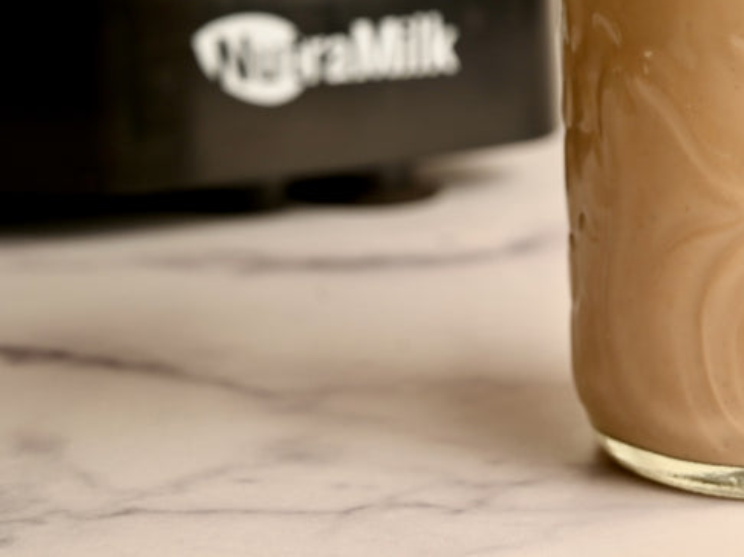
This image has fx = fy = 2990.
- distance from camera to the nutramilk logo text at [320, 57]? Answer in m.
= 0.557
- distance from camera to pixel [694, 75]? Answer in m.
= 0.425
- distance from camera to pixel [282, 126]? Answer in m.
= 0.556
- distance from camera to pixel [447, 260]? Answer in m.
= 0.557
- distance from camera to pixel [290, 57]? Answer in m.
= 0.554
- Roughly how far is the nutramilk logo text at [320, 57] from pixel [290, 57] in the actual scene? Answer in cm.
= 0.6
